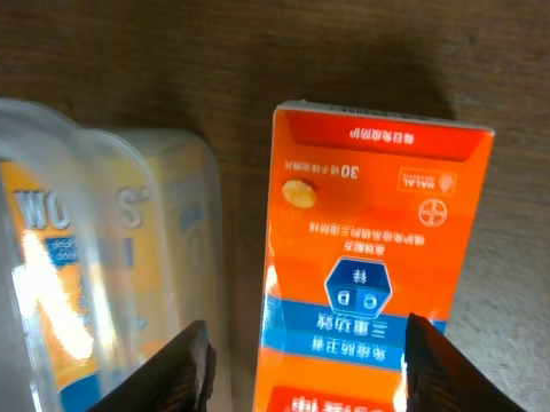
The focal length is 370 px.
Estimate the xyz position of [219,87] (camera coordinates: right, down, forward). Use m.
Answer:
(-0.023, -0.049, 0.155)

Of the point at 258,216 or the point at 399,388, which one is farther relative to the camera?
the point at 258,216

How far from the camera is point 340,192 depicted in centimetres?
12.0

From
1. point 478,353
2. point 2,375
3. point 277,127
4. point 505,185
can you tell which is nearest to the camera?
point 277,127

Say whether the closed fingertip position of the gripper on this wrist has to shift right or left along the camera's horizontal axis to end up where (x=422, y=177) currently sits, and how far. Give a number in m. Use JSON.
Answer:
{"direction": "right", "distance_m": 0.042}

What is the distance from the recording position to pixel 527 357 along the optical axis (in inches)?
6.52

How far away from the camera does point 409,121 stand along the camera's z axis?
0.365ft

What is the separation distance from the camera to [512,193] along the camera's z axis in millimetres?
147

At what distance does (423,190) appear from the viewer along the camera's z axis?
4.53 inches

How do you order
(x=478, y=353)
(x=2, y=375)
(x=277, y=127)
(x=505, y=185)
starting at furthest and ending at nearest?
(x=2, y=375) > (x=478, y=353) > (x=505, y=185) > (x=277, y=127)

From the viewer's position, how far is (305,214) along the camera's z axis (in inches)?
4.88

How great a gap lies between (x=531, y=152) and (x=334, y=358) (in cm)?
11.1

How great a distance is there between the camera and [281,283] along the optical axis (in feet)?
0.43

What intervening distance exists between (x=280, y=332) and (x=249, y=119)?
86 millimetres

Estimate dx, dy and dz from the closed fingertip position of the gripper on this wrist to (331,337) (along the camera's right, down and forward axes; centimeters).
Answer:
(1.6, 1.3, 3.9)

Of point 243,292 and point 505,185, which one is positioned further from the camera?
point 243,292

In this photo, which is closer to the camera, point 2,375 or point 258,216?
point 258,216

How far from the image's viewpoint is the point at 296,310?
0.439 feet

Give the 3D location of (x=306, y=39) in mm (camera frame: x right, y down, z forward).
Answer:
(12, -65, 145)

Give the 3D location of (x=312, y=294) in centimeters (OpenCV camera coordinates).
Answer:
(1.3, 3.1, 13.1)

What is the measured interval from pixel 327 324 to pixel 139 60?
0.13 m

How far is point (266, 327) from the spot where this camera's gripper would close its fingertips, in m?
0.05

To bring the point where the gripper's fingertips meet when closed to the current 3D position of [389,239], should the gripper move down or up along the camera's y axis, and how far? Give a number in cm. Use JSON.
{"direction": "up", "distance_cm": 2.3}

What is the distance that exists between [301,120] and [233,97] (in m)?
0.05

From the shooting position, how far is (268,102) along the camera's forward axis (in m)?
0.15

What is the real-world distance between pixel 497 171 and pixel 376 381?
96mm

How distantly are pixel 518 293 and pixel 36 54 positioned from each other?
23.6 centimetres
